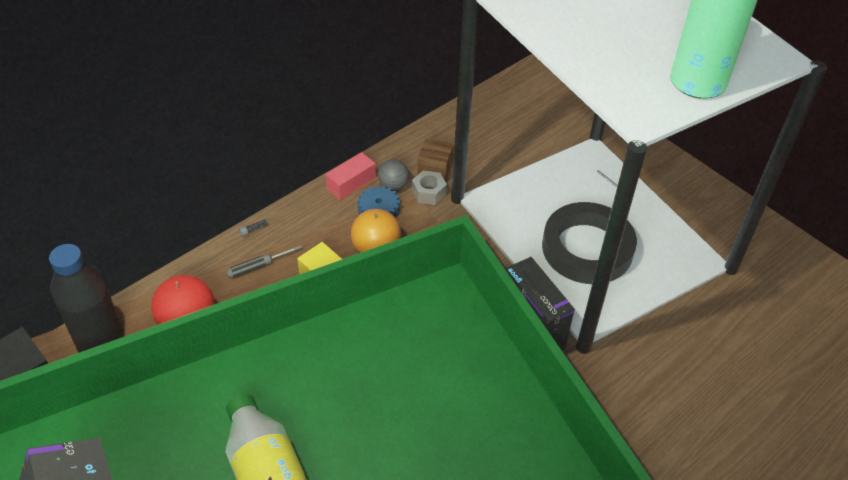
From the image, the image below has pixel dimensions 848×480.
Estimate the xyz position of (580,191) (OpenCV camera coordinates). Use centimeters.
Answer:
(20.1, -6.2, 120.4)

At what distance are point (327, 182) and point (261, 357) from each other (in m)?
0.266

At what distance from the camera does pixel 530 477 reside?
94.4 cm

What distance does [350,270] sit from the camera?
3.401 ft

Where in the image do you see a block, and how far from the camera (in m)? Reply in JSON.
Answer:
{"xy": [350, 176], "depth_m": 1.183}

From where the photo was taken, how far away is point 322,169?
6.928 ft

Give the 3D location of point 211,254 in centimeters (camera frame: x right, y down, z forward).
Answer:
(-25.6, 1.8, 112.9)

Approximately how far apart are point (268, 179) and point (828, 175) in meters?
1.272

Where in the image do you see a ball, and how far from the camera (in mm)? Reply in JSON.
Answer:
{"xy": [393, 174], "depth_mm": 1175}

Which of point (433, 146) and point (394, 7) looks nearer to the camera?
point (433, 146)

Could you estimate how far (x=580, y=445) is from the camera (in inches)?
38.15

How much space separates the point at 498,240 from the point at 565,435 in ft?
0.890

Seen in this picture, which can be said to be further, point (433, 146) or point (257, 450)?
point (433, 146)

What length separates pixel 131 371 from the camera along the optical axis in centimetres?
98.7

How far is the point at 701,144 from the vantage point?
2193 mm

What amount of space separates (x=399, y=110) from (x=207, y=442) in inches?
54.97

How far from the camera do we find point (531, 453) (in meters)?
0.962

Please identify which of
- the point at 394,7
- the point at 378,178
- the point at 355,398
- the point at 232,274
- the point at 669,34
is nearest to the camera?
the point at 669,34

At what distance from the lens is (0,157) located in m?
2.114
